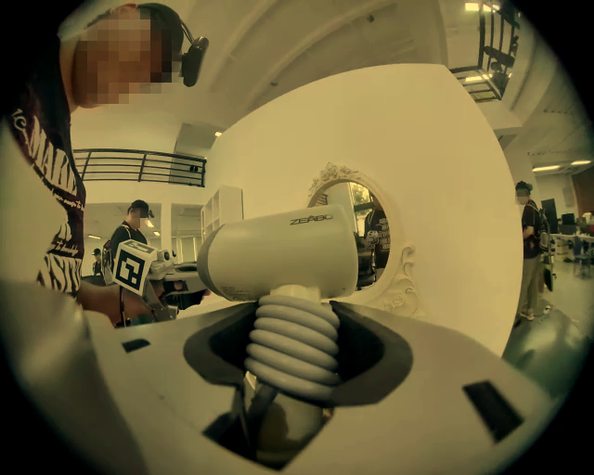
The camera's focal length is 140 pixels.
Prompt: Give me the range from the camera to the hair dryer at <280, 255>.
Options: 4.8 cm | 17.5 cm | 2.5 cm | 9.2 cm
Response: 9.2 cm

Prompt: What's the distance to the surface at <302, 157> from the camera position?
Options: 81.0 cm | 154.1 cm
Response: 81.0 cm

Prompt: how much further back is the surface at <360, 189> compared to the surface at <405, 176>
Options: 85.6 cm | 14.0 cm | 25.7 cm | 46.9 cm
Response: 14.0 cm

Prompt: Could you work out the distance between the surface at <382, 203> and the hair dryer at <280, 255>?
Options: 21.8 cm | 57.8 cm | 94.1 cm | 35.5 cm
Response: 57.8 cm

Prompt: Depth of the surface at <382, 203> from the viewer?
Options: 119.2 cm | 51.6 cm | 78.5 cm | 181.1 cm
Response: 51.6 cm

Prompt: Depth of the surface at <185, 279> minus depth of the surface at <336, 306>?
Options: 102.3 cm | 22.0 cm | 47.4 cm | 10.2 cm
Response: 10.2 cm

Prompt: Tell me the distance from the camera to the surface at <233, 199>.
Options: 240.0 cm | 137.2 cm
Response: 137.2 cm

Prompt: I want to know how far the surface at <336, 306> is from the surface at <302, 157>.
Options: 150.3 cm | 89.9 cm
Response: 89.9 cm

